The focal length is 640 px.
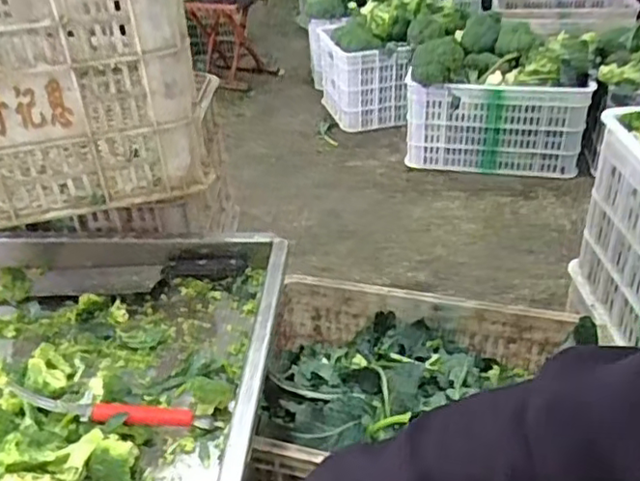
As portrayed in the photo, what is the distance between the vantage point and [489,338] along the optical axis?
993mm

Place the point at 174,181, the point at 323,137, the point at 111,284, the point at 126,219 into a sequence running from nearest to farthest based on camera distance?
the point at 174,181, the point at 111,284, the point at 126,219, the point at 323,137

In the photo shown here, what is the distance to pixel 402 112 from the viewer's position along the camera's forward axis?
7.490ft

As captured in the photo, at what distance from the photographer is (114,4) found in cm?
62.0

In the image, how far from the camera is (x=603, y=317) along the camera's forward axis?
3.069ft

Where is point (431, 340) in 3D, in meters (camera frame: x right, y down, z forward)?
(0.179, 0.161, 1.014)

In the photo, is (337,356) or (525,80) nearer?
(337,356)

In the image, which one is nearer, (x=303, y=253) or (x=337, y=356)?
(x=337, y=356)

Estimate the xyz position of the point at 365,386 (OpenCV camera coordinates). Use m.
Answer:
(0.066, 0.213, 0.911)

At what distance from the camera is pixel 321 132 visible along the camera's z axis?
89.81 inches

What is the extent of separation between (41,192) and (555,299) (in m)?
1.120

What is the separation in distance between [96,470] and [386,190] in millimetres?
1471

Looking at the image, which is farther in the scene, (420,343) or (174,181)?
(420,343)

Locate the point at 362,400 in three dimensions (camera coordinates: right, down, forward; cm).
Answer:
(5.9, 22.2, 87.0)

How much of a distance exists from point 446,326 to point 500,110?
1067 millimetres

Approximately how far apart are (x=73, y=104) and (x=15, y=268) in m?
0.314

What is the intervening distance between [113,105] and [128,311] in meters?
0.265

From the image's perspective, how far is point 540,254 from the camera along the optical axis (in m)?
1.578

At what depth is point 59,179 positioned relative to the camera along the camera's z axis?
70.7 cm

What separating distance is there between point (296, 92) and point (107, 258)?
5.105 feet

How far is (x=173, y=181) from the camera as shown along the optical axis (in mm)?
737

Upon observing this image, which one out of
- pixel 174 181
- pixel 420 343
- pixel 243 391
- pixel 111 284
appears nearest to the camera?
pixel 243 391

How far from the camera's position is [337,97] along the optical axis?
91.49 inches
